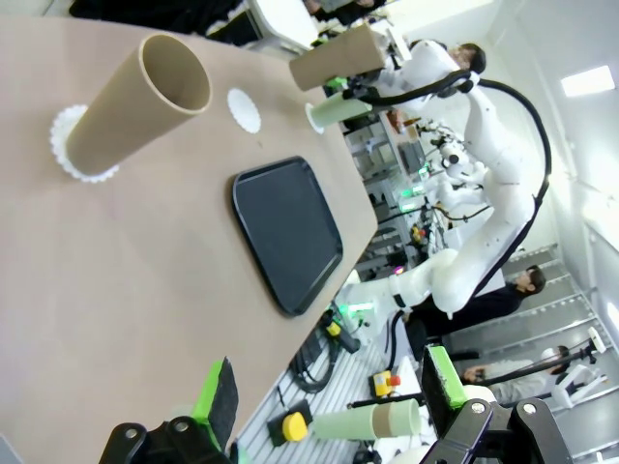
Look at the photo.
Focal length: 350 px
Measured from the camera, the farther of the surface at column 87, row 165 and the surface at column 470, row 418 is the surface at column 87, row 165.
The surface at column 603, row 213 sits 265.1 cm from the camera.
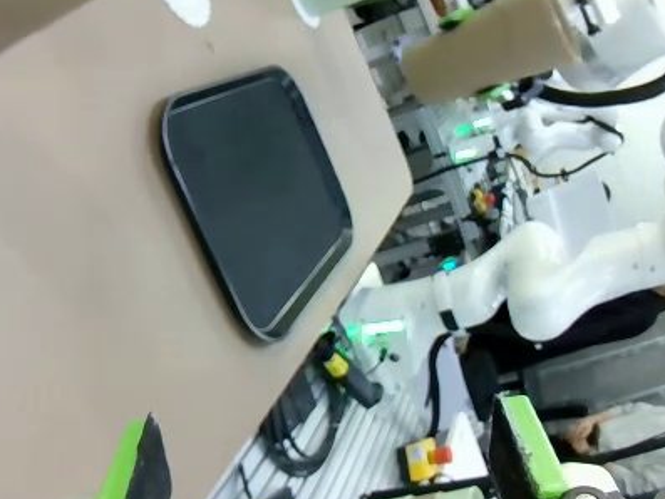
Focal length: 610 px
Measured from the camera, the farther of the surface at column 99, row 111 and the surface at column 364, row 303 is the surface at column 364, row 303.
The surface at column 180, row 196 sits 52.2 cm from the camera.
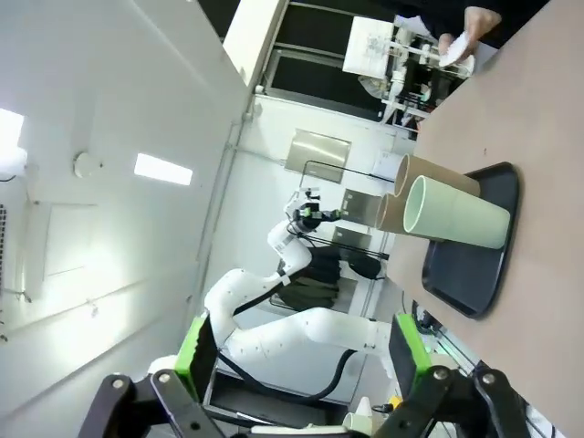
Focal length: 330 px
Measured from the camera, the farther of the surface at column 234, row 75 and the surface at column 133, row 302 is the surface at column 234, row 75.
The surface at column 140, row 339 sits 303.9 cm from the camera.
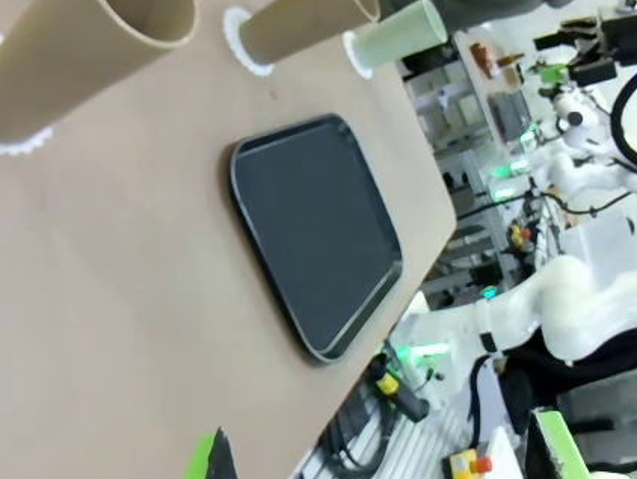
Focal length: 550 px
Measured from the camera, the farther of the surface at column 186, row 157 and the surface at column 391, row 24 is the surface at column 391, row 24.
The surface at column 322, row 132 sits 72.0 cm from the camera.
